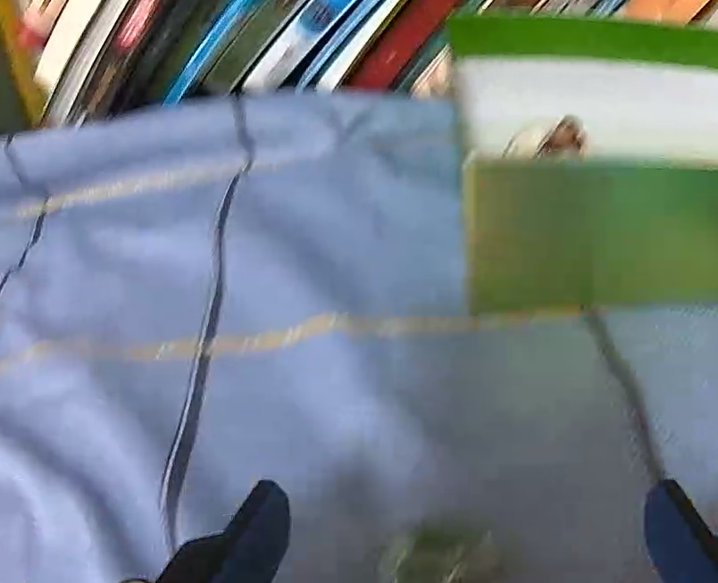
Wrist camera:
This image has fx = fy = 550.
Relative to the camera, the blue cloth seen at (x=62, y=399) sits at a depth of 8.7 in.
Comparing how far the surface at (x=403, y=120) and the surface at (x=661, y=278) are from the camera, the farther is the surface at (x=403, y=120).
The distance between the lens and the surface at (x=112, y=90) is 12.2 in.
